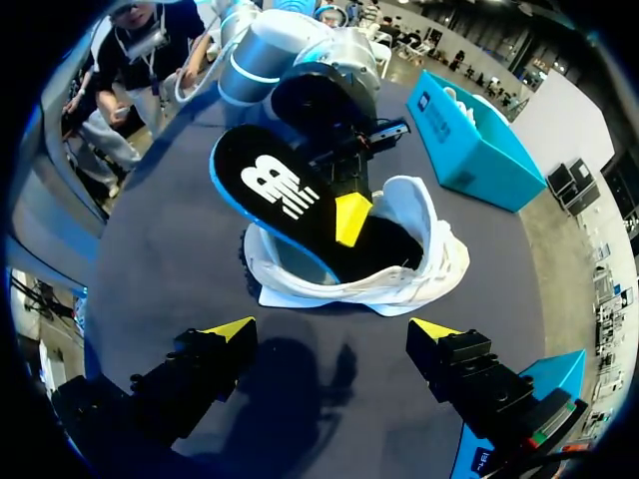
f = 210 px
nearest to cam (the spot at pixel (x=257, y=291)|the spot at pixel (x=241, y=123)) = The spot at pixel (x=257, y=291).
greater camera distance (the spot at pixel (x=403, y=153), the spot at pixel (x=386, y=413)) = The spot at pixel (x=403, y=153).
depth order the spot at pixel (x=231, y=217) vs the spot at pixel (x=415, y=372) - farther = The spot at pixel (x=231, y=217).
